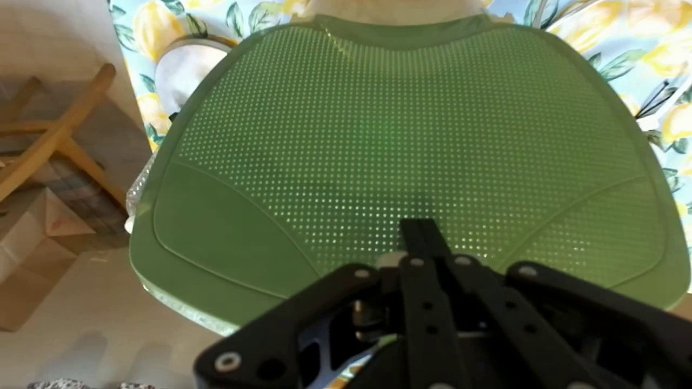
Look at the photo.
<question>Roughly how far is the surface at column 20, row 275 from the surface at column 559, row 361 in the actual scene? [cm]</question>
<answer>139.6</answer>
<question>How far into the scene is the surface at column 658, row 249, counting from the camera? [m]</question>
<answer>0.164</answer>
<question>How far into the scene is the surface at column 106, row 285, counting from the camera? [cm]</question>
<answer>157.2</answer>
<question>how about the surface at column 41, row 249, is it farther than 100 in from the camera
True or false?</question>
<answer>false</answer>
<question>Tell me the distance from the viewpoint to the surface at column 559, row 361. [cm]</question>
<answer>7.6</answer>
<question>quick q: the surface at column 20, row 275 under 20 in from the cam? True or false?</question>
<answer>false</answer>
